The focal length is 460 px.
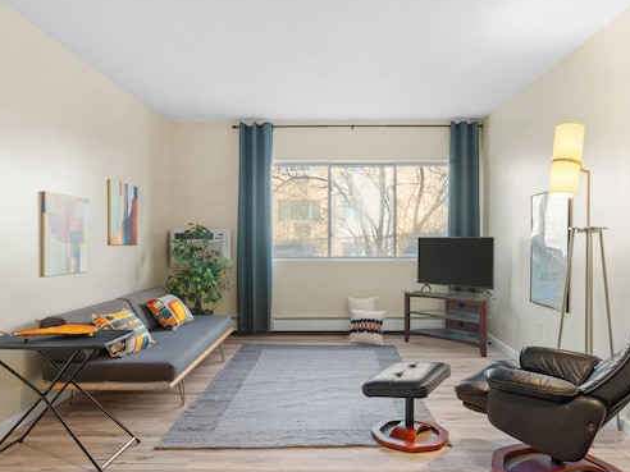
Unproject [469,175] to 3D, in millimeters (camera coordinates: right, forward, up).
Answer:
(1933, 5758, 752)

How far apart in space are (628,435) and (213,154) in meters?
5.13

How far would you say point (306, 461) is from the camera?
2624 mm

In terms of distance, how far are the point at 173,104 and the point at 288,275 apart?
248 cm

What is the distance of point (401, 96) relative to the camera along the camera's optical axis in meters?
4.87

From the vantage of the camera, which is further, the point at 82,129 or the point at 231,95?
the point at 231,95

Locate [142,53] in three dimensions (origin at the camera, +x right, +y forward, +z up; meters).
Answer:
(-1.39, 3.82, 1.48)

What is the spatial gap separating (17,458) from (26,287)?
1091mm

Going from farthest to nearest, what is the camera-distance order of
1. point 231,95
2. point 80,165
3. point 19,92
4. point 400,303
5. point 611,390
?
point 400,303, point 231,95, point 80,165, point 19,92, point 611,390

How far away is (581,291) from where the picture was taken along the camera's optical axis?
345 cm

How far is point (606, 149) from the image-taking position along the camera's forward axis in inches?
125

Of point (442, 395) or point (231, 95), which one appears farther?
point (231, 95)

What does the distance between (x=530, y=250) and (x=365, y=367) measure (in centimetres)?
197

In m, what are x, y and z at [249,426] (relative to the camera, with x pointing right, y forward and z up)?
(-0.44, 3.11, -1.28)

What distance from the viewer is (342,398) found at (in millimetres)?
3607

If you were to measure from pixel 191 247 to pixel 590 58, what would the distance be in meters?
4.35

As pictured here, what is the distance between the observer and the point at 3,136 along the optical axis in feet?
9.87

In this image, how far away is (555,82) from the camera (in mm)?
3943

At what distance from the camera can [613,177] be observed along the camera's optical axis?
3086 mm

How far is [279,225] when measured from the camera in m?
6.14

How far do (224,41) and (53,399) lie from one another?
282 centimetres

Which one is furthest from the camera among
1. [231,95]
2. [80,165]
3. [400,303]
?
[400,303]
